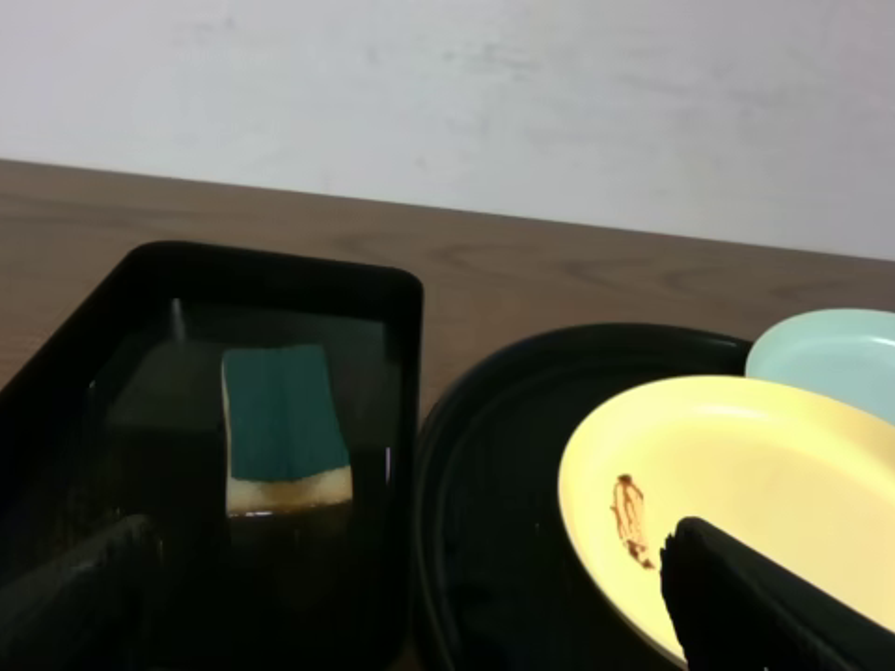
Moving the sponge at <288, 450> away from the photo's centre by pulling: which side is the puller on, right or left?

Left

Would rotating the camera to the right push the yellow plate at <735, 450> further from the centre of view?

No

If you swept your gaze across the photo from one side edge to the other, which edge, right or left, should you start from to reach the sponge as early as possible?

Left

